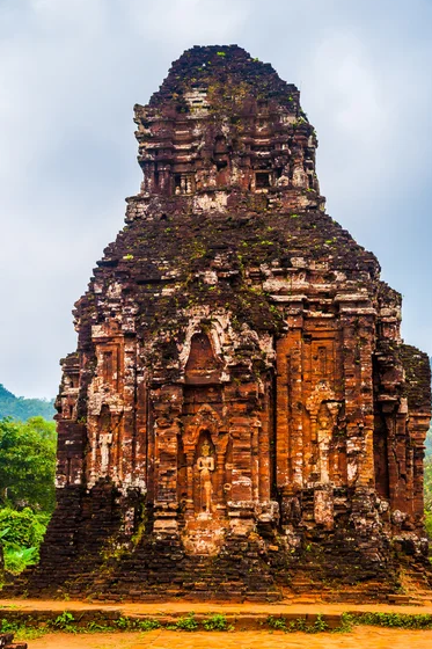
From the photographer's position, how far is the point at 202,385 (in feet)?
61.7

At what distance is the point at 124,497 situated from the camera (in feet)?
64.5

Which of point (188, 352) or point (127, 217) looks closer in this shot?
point (188, 352)

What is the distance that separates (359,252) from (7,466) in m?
28.0

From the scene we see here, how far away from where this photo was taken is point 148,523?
62.2ft

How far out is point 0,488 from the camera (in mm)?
44754

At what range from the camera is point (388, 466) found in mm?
21476

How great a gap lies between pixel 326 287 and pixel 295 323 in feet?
3.82

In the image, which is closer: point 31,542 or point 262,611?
point 262,611

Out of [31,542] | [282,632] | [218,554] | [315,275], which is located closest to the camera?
[282,632]

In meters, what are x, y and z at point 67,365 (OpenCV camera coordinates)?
(-3.77, 1.05, 22.37)

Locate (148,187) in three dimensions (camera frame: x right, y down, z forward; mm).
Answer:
(-1819, -3717, 23863)

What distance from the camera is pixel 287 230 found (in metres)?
21.9

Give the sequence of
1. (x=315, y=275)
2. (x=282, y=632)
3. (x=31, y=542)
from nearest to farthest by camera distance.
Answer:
(x=282, y=632), (x=315, y=275), (x=31, y=542)

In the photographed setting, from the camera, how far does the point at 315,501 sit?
19.5 m

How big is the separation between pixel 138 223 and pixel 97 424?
5.56 m

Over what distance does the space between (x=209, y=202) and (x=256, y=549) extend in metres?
9.64

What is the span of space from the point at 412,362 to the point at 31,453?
25.6m

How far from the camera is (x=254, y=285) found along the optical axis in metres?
21.2

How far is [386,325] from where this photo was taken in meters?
22.4

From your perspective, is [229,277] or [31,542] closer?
[229,277]

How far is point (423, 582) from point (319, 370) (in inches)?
206

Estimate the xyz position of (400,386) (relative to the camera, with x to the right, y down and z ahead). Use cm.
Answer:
(446, 150, 2132)
